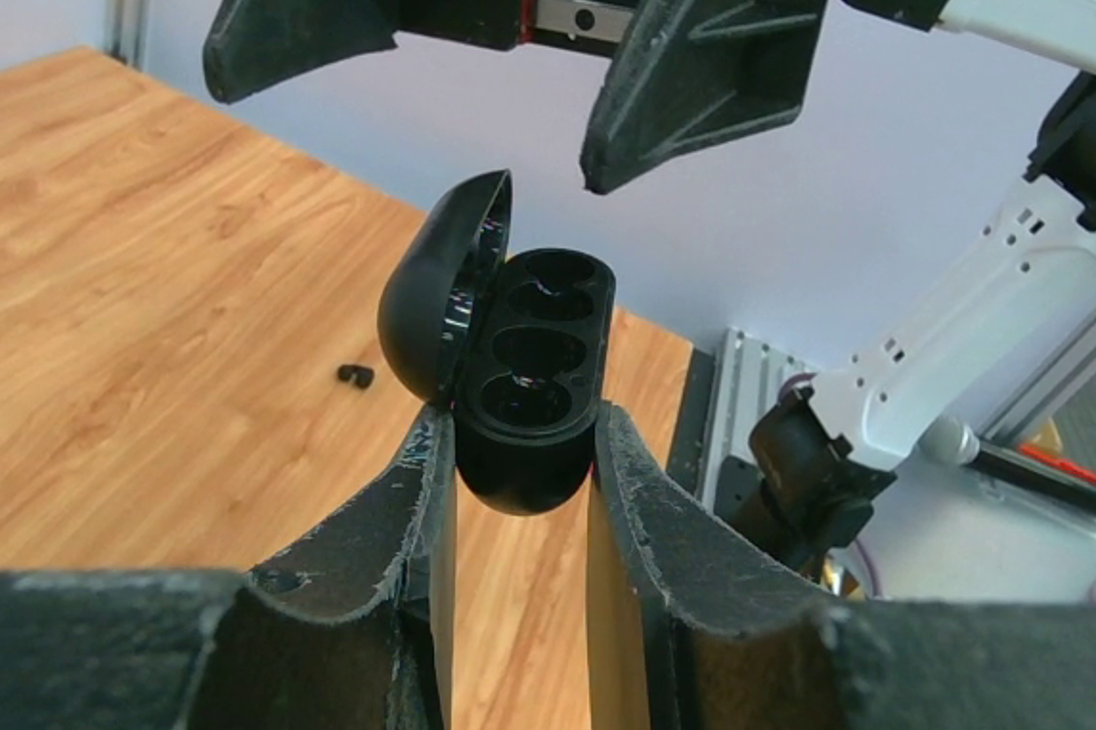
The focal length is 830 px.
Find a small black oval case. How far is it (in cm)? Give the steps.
Position in the image: (490, 322)
Opposite edges: (406, 252), (592, 430)
Apparent size = sqrt((592 - 406)^2 + (430 - 252)^2) = 257 px
True size ≈ 4.1 cm
Depth = focal length * true size / apparent size = 830 * 4.1 / 257 = 13.2 cm
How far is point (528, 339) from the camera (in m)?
0.14
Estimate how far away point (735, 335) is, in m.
0.88
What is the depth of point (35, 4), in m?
0.77
